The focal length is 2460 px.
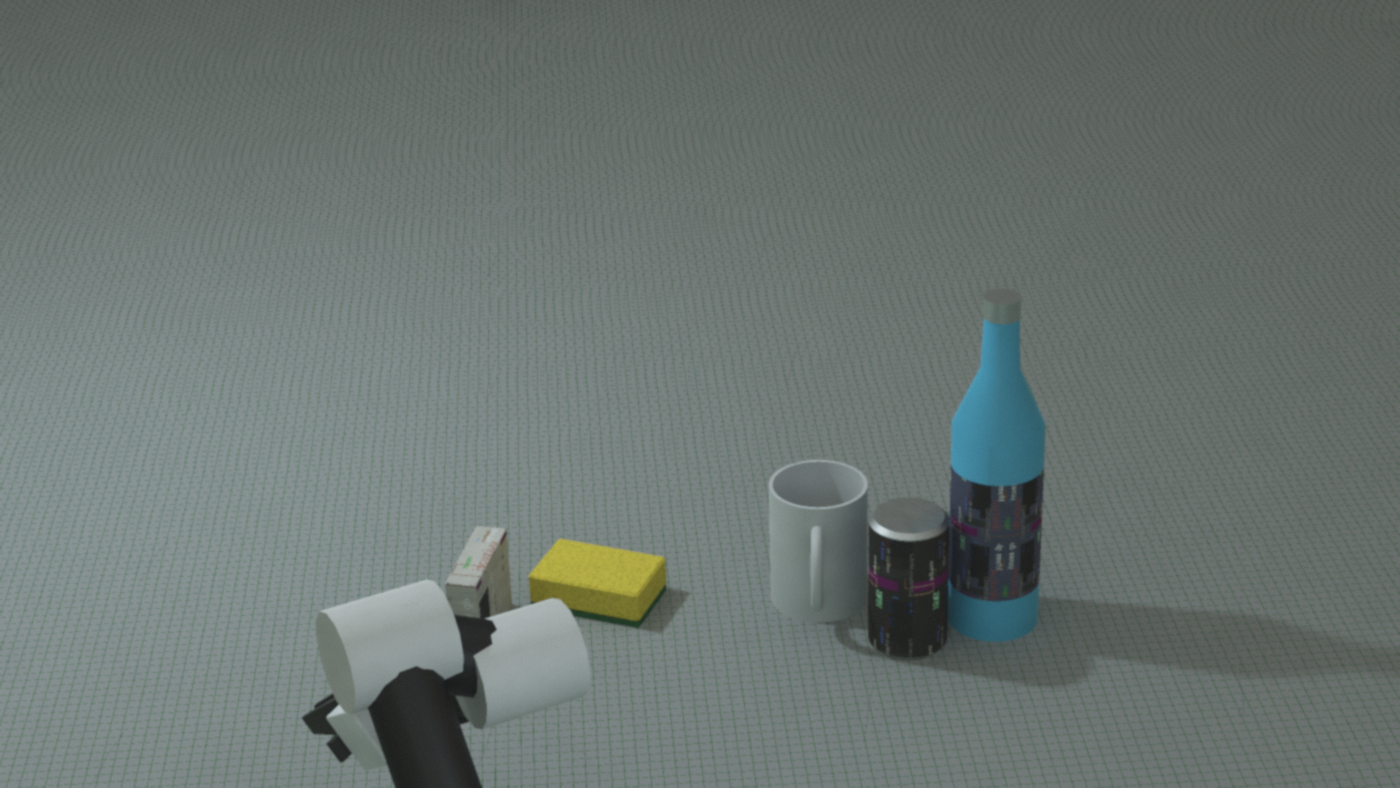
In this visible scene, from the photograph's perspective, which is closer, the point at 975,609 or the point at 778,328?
the point at 975,609

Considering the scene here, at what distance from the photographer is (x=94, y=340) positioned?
2.612 m

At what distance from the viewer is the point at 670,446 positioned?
7.774 feet

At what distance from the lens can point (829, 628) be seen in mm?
2080

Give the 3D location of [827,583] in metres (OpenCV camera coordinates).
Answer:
(0.107, 0.159, 2.071)

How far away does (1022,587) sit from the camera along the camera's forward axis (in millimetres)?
2036

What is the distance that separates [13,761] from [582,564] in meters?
0.496

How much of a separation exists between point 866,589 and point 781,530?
0.102 meters

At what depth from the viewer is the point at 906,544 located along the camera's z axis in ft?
6.488

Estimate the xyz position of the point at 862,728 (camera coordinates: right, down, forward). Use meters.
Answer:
(0.129, 0.265, 1.951)

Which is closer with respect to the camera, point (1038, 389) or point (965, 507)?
point (965, 507)

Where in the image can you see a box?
(481, 576)

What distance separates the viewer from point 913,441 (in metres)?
2.364

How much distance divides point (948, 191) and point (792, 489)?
0.876 m

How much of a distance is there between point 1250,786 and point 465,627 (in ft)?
2.126

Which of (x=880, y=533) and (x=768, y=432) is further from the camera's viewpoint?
(x=768, y=432)

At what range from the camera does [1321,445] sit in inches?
91.90

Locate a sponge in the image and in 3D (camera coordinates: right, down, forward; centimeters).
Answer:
[600,581], at (-8.5, 15.9, 209.3)

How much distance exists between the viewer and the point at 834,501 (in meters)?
2.122
